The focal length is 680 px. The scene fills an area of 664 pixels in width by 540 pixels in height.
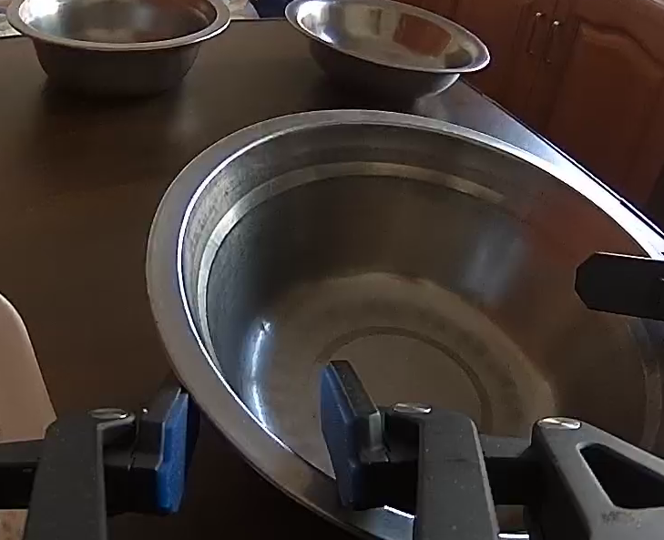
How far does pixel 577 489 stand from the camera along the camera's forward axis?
3.14 inches

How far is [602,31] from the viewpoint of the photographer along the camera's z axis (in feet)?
4.067

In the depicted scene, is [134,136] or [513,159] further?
[134,136]

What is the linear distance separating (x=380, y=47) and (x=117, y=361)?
316 millimetres

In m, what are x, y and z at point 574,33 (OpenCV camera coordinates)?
(0.517, -0.484, 1.301)

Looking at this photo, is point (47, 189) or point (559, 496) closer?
point (559, 496)

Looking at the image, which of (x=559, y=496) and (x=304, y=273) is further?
(x=304, y=273)

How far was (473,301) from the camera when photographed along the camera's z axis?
0.228m

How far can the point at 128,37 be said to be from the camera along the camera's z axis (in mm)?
390

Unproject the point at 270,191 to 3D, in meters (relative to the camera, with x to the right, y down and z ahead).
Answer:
(-0.018, -0.023, 0.201)

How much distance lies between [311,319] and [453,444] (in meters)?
0.120

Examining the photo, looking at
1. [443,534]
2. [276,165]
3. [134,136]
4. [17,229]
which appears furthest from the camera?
[134,136]

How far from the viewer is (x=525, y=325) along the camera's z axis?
22.2 centimetres

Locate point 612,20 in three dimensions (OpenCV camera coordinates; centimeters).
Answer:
(57.2, -48.5, 121.4)

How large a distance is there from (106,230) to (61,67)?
128 mm

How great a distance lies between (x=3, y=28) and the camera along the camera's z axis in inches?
40.98

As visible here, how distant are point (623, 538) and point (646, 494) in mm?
17

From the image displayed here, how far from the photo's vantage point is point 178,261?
0.159 m

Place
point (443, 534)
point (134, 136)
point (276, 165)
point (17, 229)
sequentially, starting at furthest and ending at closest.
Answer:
point (134, 136) > point (17, 229) > point (276, 165) > point (443, 534)

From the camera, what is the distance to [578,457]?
8.8 centimetres

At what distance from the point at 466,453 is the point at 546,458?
0.012 meters

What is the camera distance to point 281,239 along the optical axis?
20.5 cm

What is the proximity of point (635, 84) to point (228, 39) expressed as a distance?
1028 millimetres
